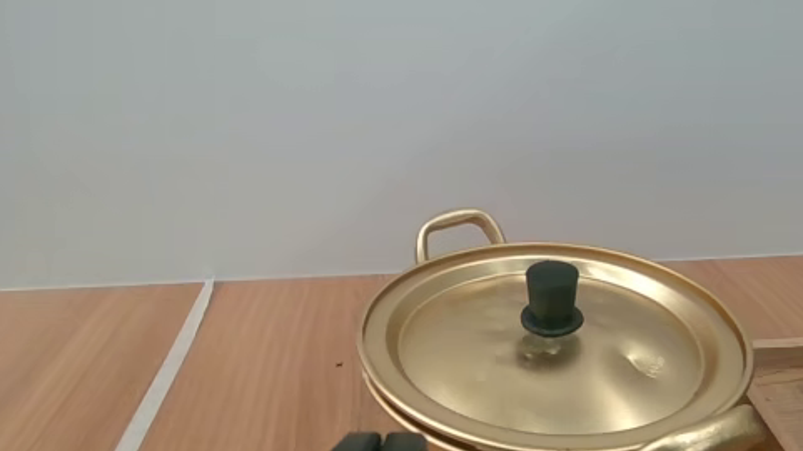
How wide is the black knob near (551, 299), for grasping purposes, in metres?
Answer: 0.020 m.
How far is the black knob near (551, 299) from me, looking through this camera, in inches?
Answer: 10.8 in.
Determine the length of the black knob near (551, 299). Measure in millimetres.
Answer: 32 mm.
